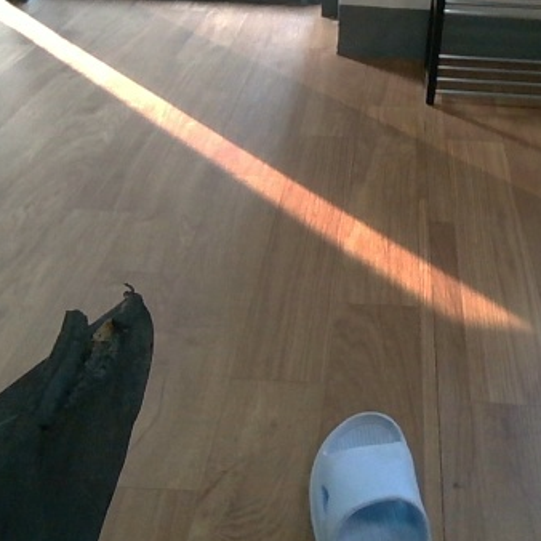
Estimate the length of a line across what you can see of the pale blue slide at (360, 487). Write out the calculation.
Physical size ~ 8.9 cm
Edges: (310, 491), (416, 484)
Size in pixels = sqrt((416 - 310)**2 + (491 - 484)**2) = 106 px
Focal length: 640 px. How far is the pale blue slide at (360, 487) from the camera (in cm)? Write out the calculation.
Distance = focal length * physical size / size in pixels = 640 * 8.9 / 106 = 53.7 cm
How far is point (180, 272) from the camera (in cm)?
81.6
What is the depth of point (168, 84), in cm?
127.7
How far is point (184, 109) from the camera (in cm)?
118.7
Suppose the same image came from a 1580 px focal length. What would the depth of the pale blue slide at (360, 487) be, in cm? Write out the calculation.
Distance = focal length * physical size / size in pixels = 1580 * 8.9 / 106 = 132.7 cm
